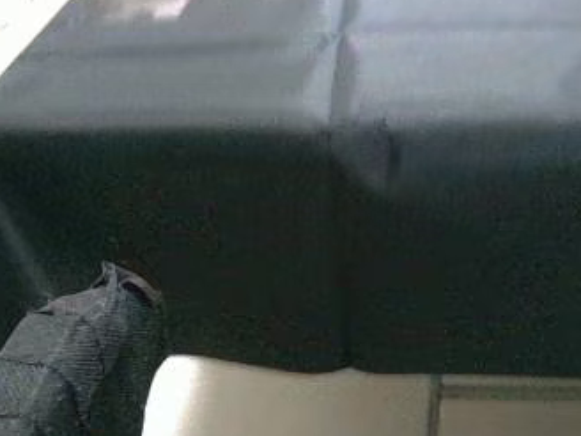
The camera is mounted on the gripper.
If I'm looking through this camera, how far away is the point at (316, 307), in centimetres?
It's roughly 29.4 cm from the lens.
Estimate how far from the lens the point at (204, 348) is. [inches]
Its depth is about 12.5 in.
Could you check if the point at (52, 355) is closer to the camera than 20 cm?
yes
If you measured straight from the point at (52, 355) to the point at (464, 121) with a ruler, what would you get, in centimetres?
Straight line: 21.0 cm.
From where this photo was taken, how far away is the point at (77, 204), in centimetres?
Roughly 29.6 cm from the viewpoint.
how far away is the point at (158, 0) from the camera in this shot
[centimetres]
Estimated at 38.1 cm.
